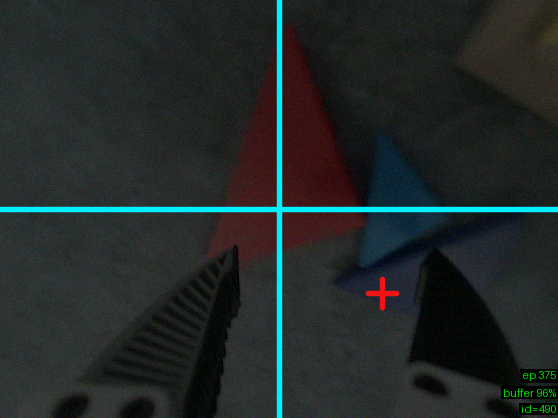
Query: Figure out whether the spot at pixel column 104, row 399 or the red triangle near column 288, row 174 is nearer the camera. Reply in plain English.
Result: Pretty sure it's the spot at pixel column 104, row 399.
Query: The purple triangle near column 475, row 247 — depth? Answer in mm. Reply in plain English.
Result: I'd say 137 mm.
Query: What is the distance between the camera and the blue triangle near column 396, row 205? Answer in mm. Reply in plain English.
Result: Maybe 137 mm.
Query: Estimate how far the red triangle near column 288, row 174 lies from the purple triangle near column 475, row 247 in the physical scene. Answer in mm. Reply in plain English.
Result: Estimated: 70 mm.
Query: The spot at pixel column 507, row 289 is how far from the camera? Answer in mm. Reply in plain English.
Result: About 146 mm from the camera.
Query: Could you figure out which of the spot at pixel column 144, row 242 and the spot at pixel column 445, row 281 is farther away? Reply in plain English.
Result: The spot at pixel column 144, row 242.
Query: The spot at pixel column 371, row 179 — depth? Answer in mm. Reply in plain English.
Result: 146 mm or so.
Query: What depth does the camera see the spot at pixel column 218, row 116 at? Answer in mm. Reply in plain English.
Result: Roughly 152 mm from the viewpoint.
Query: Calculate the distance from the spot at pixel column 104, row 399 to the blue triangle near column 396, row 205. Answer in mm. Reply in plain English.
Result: My estimate is 105 mm.
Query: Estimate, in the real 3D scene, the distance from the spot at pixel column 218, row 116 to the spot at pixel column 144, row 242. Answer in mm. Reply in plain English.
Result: Somewhere around 71 mm.
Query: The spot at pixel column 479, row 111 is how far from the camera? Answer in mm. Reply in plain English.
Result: 130 mm or so.
